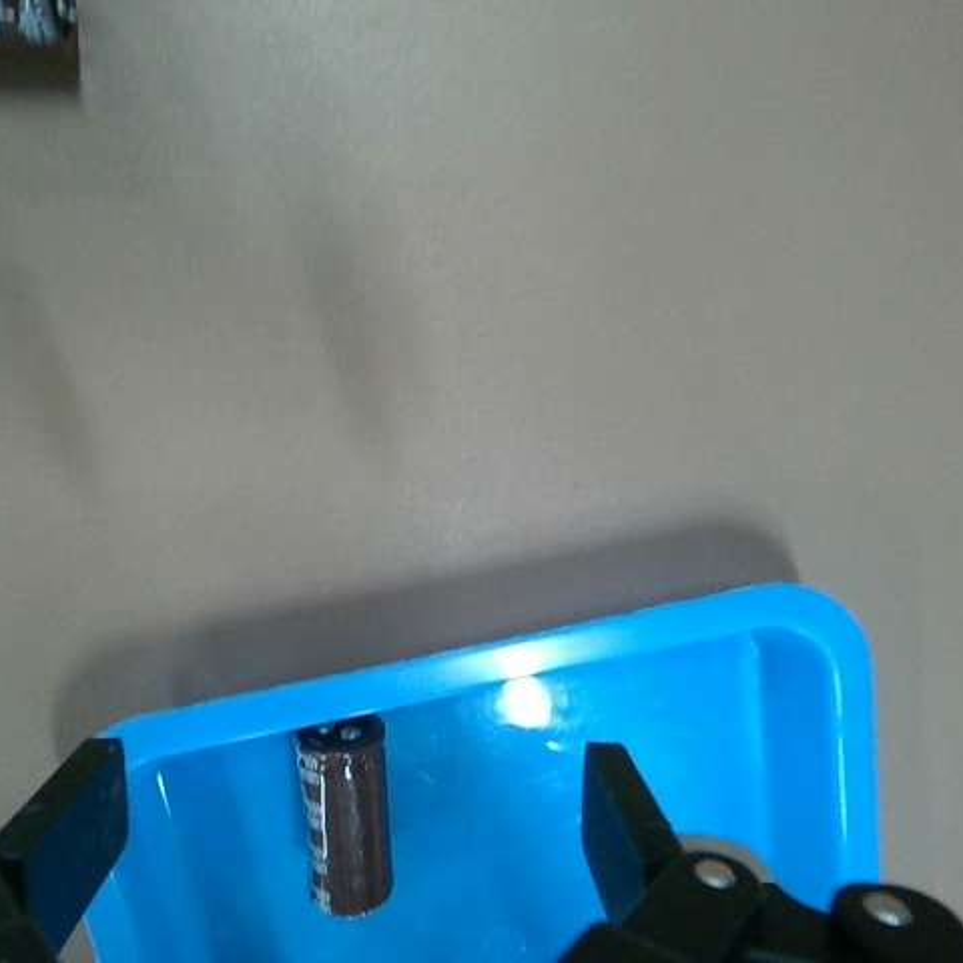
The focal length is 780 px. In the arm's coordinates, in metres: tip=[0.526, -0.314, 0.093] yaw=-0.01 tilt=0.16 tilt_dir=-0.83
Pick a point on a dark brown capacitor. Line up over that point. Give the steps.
Dark brown capacitor: pixel (342, 753)
Spot straight below the gripper: (339, 614)
Gap right in the image ≈ -0.002 m
Gap up in the image ≈ -0.035 m
Image right, in the arm's axes = (cos(yaw), sin(yaw)) = (cos(-0.01), sin(-0.01)) = (1.000, -0.010)
Image up, in the arm's axes = (-sin(yaw), cos(yaw)) = (0.010, 1.000)
Move = gap right × image right + gap up × image up = -0.002 × (1.000, -0.010) + (-0.035) × (0.010, 1.000) = (-0.002, -0.035) m
New position = tip + move = (0.526, -0.314) + (-0.002, -0.035) = (0.524, -0.349) m
Length of the move = √((-0.002)² + (-0.035)²) = 0.035 m
Already lined up (within 0.02 m)? 0.035 ≥ 0.02, so no
